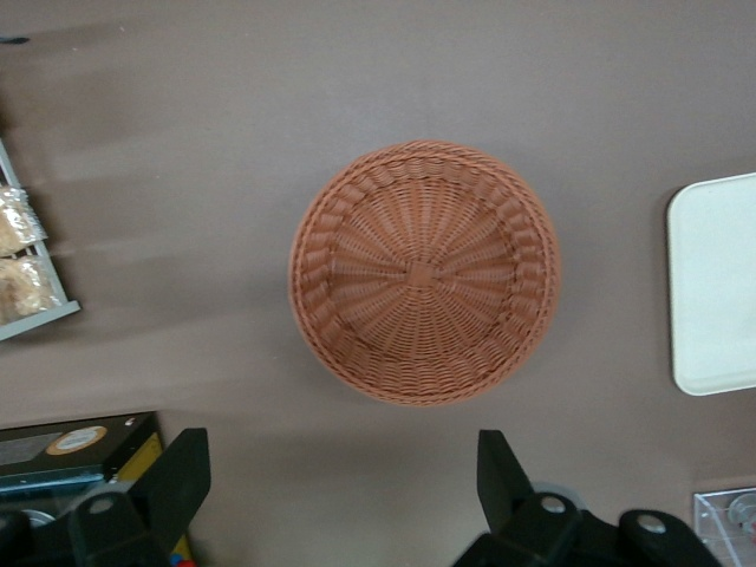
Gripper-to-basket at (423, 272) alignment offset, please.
right: 63 mm; up: 10 mm
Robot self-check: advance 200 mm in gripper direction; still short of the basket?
yes
